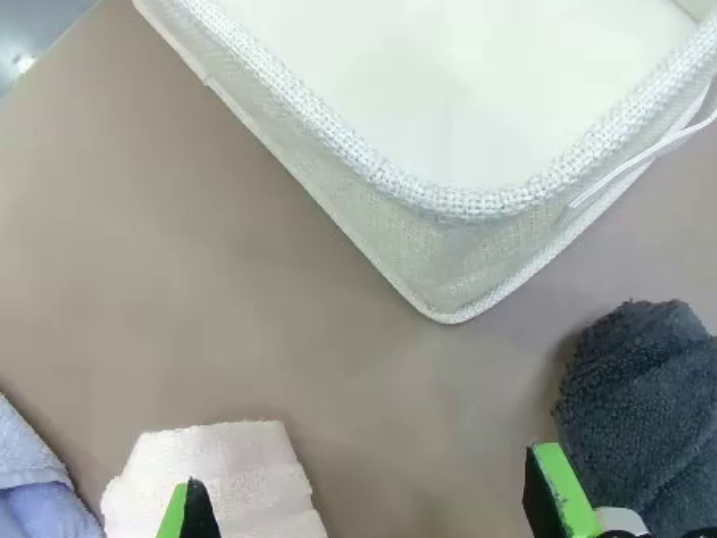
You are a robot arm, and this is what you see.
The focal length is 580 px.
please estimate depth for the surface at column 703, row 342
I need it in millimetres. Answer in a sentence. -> Looking through the camera, the surface at column 703, row 342 is about 174 mm away.
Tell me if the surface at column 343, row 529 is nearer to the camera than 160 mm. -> no
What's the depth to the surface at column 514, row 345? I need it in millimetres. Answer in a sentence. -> Measured from the camera, the surface at column 514, row 345 is 236 mm away.
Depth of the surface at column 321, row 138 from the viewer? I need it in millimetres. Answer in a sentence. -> In camera coordinates, the surface at column 321, row 138 has a depth of 113 mm.
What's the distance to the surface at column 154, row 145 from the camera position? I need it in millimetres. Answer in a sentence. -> From where the picture was taken, the surface at column 154, row 145 is about 279 mm away.
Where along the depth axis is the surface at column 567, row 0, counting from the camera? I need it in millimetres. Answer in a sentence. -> Measured from the camera, the surface at column 567, row 0 is 260 mm away.
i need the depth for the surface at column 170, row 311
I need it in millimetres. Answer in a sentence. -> Looking through the camera, the surface at column 170, row 311 is about 261 mm away.
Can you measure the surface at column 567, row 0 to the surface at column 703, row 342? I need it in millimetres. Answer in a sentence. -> In the real scene, the surface at column 567, row 0 and the surface at column 703, row 342 are separated by 182 mm, point to point.
